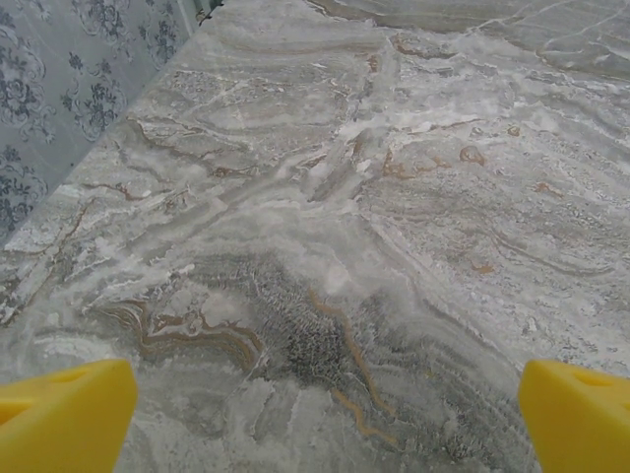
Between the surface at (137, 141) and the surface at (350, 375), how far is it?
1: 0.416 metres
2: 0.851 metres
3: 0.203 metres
3
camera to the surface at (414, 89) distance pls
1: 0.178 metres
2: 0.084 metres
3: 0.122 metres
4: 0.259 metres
4
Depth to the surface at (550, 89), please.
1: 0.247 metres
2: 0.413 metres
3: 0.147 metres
1
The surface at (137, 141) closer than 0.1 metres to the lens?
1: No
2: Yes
1
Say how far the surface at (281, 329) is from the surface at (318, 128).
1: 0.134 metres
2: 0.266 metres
1
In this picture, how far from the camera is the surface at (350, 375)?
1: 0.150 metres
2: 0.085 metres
1
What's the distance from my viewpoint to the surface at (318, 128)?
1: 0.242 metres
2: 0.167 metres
1
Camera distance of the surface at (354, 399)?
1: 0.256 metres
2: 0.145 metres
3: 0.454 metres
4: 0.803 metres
2
